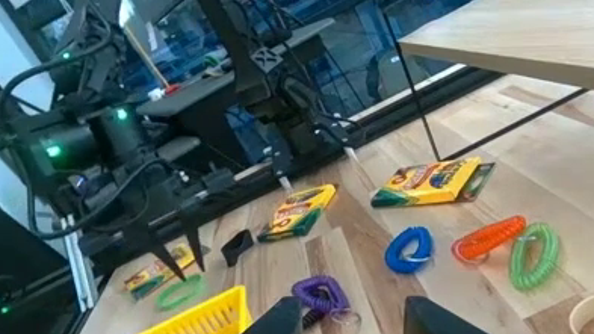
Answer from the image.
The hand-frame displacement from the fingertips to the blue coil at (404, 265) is 5.8 cm to the right, 11.3 cm down and 27.5 cm forward.
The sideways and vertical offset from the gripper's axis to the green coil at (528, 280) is 12.8 cm to the right and 9.0 cm down.
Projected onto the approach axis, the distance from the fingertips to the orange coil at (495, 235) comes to 25.8 cm.
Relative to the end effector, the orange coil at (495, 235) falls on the right.
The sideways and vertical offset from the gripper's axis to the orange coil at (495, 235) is 12.4 cm to the right and 7.9 cm down.
